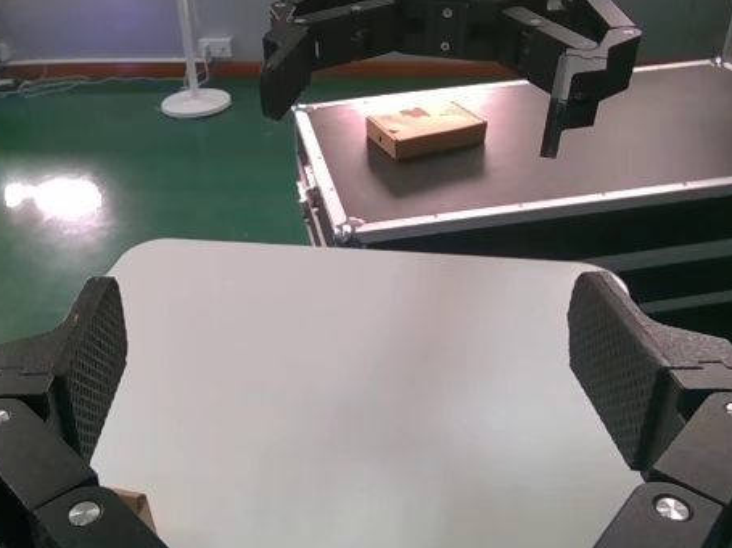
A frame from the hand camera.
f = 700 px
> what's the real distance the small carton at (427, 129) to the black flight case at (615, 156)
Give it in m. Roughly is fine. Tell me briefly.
That's roughly 0.5 meters.
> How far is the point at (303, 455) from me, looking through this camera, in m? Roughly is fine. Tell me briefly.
Looks like 0.6 meters.
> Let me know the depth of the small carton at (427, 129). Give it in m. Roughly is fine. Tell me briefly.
About 1.7 meters.
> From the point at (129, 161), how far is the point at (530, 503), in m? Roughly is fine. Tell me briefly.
The distance is about 2.7 meters.
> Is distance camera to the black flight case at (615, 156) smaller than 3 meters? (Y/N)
Y
